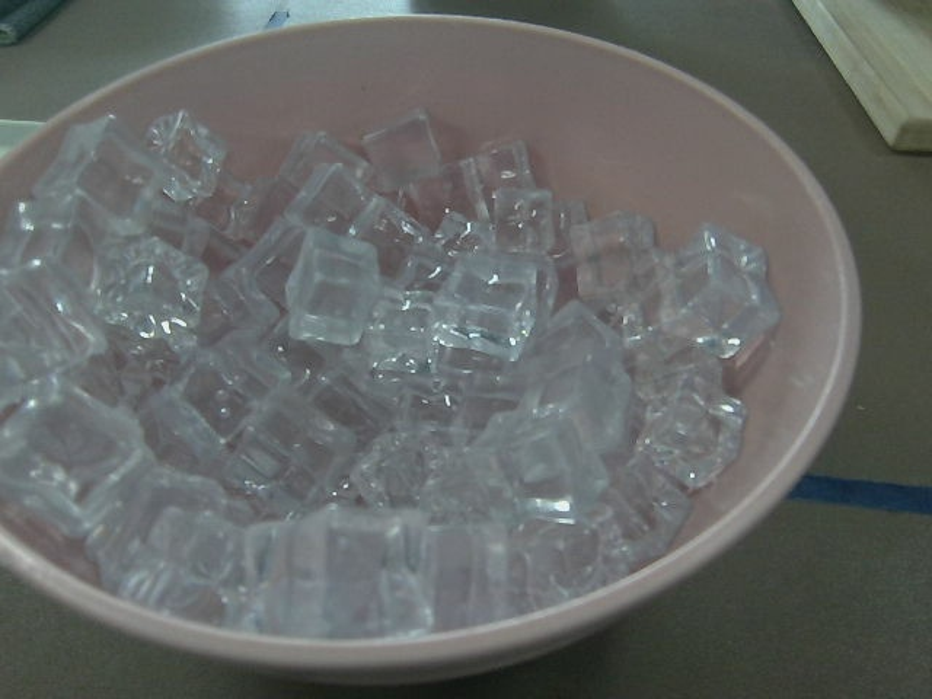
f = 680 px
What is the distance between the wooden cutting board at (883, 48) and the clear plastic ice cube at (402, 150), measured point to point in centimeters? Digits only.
31.7

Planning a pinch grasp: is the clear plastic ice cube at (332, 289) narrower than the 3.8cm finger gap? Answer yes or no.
Yes

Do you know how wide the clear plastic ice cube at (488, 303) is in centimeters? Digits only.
2.9

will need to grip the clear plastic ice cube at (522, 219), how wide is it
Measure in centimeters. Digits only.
1.9

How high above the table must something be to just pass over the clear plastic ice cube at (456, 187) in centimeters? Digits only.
5.8

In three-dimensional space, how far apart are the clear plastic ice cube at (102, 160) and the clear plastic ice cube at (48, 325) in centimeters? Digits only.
5.4

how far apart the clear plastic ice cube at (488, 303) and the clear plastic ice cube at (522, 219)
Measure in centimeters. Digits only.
3.9

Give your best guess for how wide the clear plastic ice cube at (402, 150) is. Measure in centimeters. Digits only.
2.2

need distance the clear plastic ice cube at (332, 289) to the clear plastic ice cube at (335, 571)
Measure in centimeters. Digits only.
9.5

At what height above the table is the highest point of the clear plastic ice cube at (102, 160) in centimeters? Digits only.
9.5

